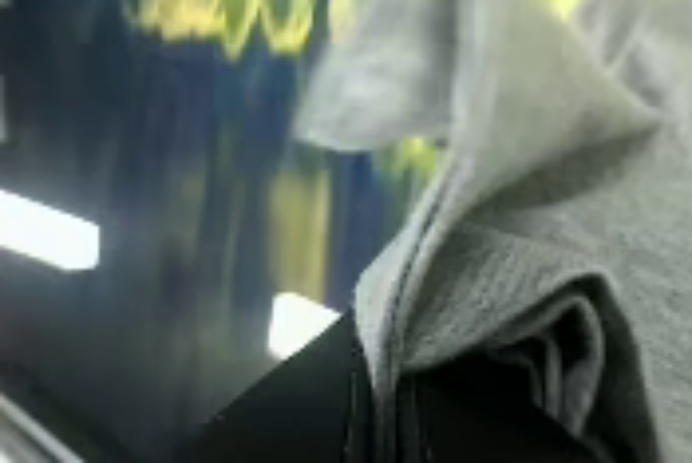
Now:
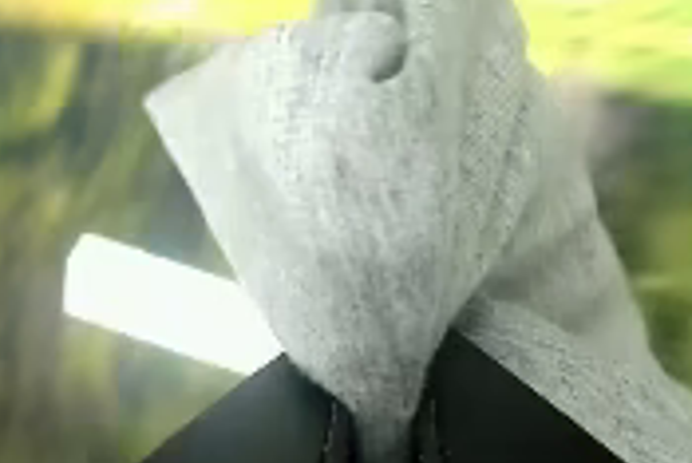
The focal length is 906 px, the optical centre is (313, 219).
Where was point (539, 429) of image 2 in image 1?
on the gripper
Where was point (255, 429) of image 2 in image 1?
on the gripper
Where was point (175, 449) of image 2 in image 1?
on the gripper
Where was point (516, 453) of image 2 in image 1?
on the gripper
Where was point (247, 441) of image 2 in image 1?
on the gripper
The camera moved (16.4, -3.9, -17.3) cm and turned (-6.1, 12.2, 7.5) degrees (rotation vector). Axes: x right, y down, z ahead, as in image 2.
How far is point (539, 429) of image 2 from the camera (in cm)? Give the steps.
Same point in image 1: it moves with the camera, so can't triangulate
Depth by eye: about 11.8 cm
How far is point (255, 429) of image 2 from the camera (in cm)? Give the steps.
Same point in image 1: it moves with the camera, so can't triangulate
Depth by eye: about 11.9 cm
